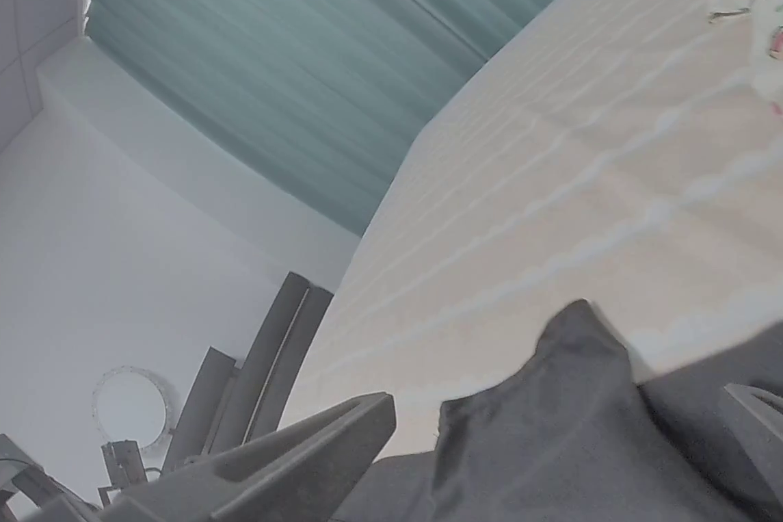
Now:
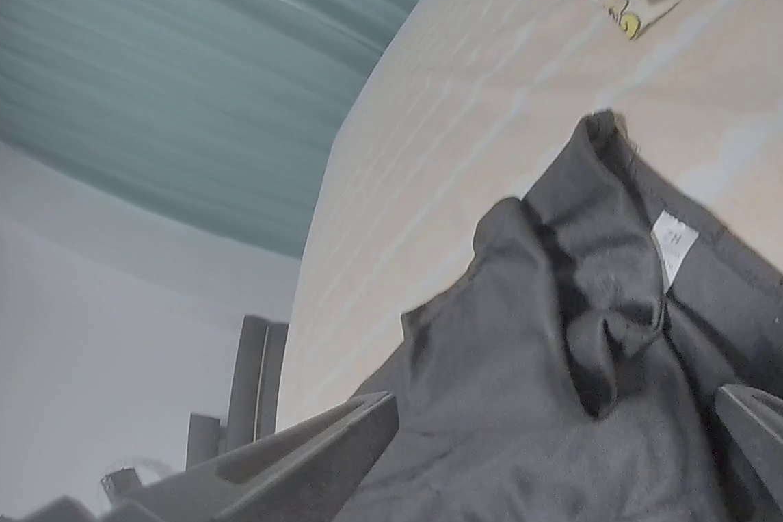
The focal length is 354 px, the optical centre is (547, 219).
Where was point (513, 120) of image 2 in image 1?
[643, 239]
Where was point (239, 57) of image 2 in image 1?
[346, 31]
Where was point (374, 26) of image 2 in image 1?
[486, 35]
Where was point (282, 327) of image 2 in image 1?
[322, 295]
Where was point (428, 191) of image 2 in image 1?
[512, 269]
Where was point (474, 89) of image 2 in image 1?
[592, 164]
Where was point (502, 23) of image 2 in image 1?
[640, 90]
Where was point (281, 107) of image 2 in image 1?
[376, 89]
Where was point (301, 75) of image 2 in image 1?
[402, 64]
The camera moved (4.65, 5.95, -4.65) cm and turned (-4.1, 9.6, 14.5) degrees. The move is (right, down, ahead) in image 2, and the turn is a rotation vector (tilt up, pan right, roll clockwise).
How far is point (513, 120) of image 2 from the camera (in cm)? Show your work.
Match in image 1: (643, 239)
Lens distortion: small
With the camera's turn undone = (643, 239) rotated by (4.1, -9.6, -14.5) degrees = (581, 197)
Shift in y = 197 − 120 = 77 px
Pixels from centre = 197 − 219 = -22 px
Depth = (focal length × move down − pixels from centre × move ahead) ÷ shift = (354 × 5.95 − (-22) × (-4.65)) ÷ 77 = (2106.3 − 102.3) ÷ 77 = 2004 ÷ 77 = 26.0 cm
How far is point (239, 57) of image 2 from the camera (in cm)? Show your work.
Match in image 1: (346, 31)
Lens distortion: too large to triangulate
Depth by eye ≈ 118.9 cm
